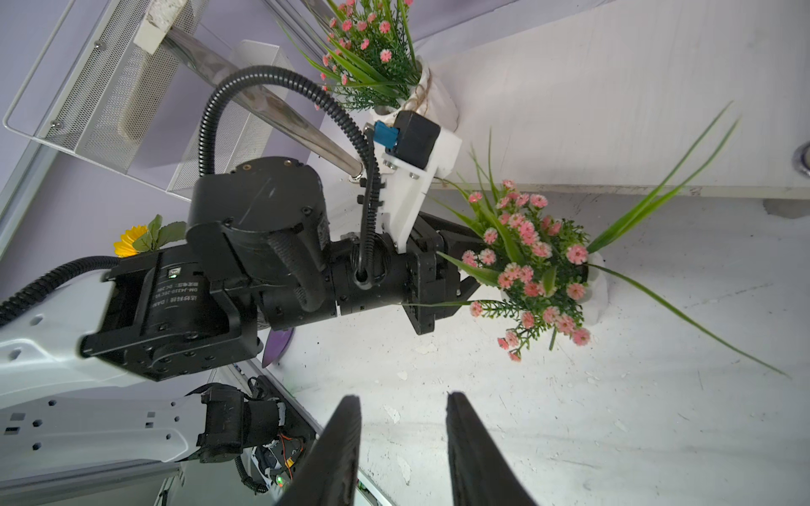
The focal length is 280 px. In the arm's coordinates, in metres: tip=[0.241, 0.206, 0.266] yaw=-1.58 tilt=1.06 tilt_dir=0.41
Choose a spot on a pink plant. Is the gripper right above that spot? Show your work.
Pink plant: at (578, 254)
Going straight down, the gripper lands at: (554, 404)
Gap right in the picture ≈ 0.057 m
Gap up in the picture ≈ 0.077 m
Picture right, in the arm's axes = (cos(yaw), sin(yaw)) = (cos(-1.58), sin(-1.58)) = (-0.009, -1.000)
Picture up, in the arm's axes = (-sin(yaw), cos(yaw)) = (1.000, -0.009)
Move = gap right × picture right + gap up × picture up = 0.057 × (-0.009, -1.000) + 0.077 × (1.000, -0.009) = (0.076, -0.058) m
Goal = tip + move = (0.241, 0.206) + (0.076, -0.058) = (0.317, 0.148) m
Distance to move = √(0.076² + (-0.058)²) = 0.096 m
Lined up (within 0.02 m)? 0.096 ≥ 0.02, so no
